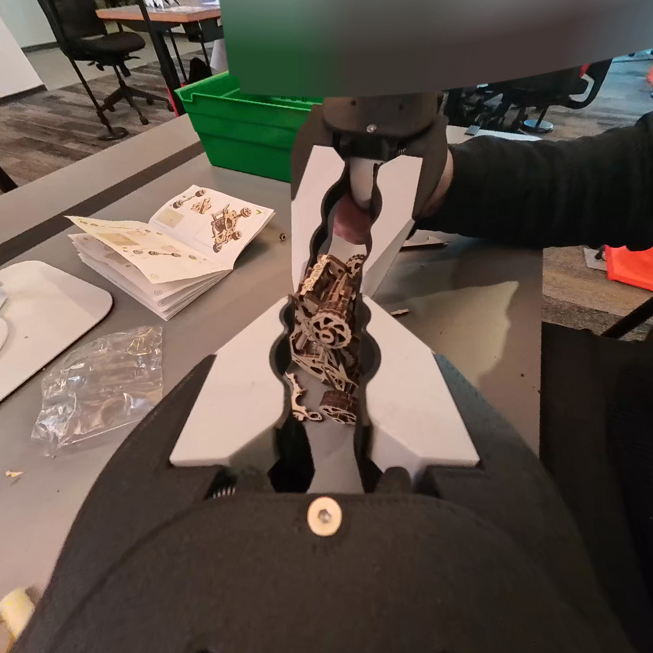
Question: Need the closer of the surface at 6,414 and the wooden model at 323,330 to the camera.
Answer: The wooden model at 323,330.

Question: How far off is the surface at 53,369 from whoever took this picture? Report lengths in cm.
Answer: Around 21.8 centimeters.

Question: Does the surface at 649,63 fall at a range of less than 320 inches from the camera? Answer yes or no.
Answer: Yes.

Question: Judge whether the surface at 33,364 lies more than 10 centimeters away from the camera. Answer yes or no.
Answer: Yes.

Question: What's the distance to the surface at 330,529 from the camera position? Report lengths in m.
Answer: Around 0.051 meters.

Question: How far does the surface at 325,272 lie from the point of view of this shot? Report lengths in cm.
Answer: Around 15.6 centimeters.

